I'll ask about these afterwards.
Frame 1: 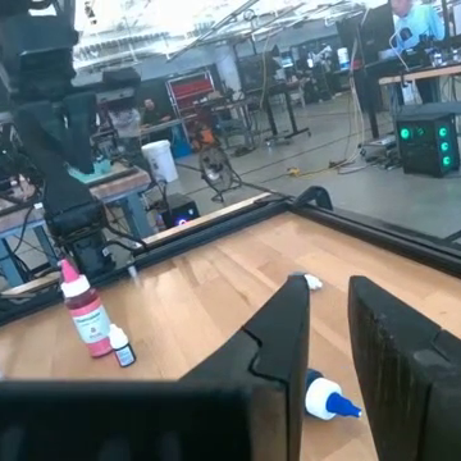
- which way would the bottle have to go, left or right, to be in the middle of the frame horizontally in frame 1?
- right
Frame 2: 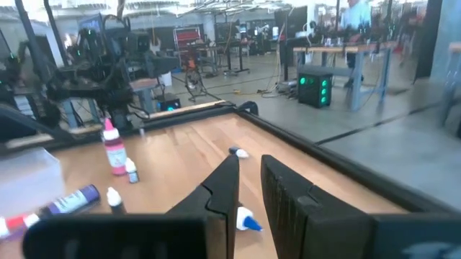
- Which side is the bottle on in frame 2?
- left
